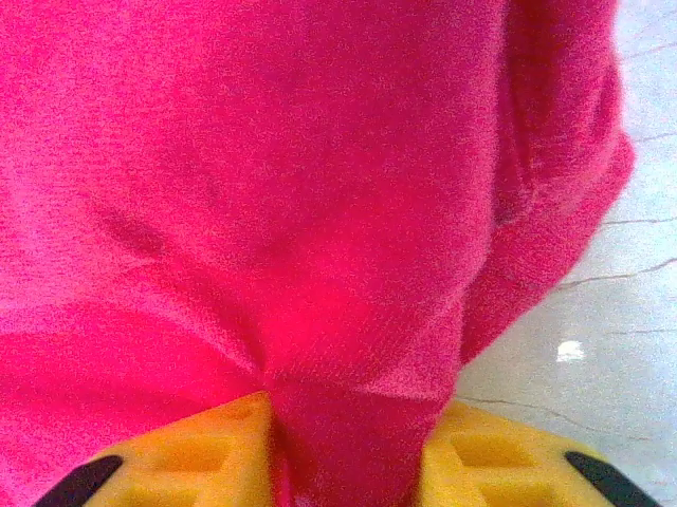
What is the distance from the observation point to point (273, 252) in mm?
82

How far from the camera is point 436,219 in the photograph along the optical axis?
6.8 centimetres

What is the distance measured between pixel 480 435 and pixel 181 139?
0.077 metres

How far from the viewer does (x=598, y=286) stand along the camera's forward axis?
75 millimetres

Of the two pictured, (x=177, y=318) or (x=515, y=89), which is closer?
(x=515, y=89)

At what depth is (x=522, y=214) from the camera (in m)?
0.073

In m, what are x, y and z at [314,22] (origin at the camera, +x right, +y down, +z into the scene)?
(-0.003, -0.039, 0.069)

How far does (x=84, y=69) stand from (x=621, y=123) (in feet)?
0.323

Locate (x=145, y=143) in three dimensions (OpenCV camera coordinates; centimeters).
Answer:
(-3.8, -2.2, 8.3)

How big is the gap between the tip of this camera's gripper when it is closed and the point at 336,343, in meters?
0.030

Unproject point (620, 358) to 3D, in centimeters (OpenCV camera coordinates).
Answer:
(5.5, 2.0, 7.9)

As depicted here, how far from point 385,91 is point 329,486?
7.1cm

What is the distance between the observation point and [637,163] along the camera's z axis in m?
0.068

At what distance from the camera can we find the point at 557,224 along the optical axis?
0.074m

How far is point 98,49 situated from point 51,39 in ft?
0.034

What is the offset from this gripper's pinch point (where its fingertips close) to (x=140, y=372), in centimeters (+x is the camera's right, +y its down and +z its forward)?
(-4.8, -0.7, 0.6)

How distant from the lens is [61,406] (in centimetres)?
10.6

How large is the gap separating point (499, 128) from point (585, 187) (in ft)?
0.059

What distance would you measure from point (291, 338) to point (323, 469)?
0.080 ft

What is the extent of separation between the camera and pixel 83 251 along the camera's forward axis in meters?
0.091

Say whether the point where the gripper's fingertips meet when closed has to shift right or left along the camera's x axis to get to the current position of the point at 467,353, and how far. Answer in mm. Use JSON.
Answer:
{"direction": "right", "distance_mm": 25}

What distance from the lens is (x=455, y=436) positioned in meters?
0.069

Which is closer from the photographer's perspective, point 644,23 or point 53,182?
point 644,23

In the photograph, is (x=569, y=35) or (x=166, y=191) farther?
(x=166, y=191)
